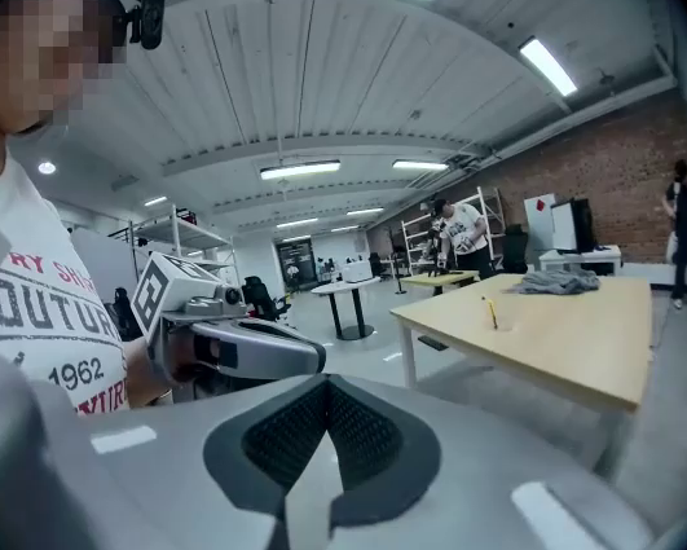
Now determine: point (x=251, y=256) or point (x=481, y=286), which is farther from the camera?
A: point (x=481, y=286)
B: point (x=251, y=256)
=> B
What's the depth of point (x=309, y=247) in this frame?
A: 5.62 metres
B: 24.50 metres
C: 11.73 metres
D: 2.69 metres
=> A
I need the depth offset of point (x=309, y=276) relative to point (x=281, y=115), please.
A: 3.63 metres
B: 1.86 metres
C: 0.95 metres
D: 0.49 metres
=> A
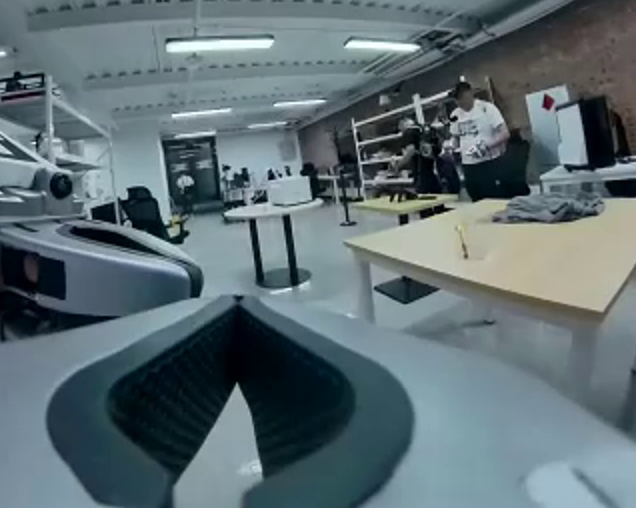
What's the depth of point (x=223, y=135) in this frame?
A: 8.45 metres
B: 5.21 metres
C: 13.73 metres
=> B
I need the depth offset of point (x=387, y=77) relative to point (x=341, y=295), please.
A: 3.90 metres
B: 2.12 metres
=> B
